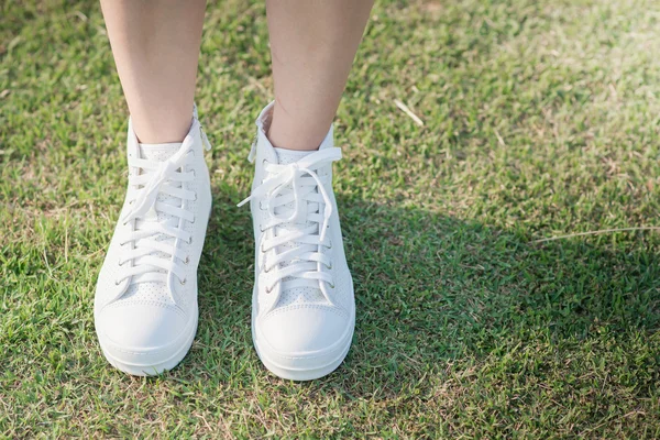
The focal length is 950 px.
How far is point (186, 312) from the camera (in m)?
0.921
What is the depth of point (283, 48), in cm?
85.9
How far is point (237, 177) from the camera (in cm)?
110.1
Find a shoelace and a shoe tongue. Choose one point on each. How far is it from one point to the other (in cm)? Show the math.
Shoelace: pixel (149, 226), depth ≈ 92.8 cm
Shoe tongue: pixel (296, 290), depth ≈ 91.9 cm
Gap across the image ≈ 15.8 cm
Depth gap = 92.8 − 91.9 = 0.9 cm
Distance = √(gap across the image² + depth gap²) = √(15.8² + 0.9²) = 15.8 cm
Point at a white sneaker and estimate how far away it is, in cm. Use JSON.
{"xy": [299, 262], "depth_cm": 92.8}
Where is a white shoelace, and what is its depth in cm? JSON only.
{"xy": [297, 220], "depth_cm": 93.5}
